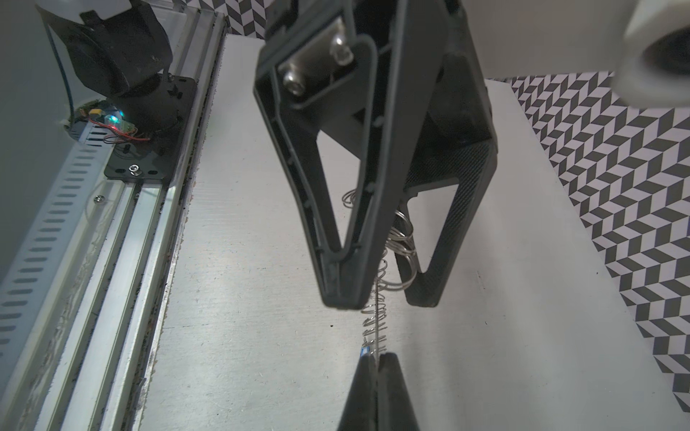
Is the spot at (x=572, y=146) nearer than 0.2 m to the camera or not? No
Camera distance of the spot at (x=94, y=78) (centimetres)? 25.7 cm
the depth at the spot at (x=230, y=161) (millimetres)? 362 mm
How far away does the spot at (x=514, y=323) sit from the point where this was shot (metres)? 0.359 m
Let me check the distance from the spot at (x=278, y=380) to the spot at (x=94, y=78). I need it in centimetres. 36.0 cm
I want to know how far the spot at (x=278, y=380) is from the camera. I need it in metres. 0.261 m
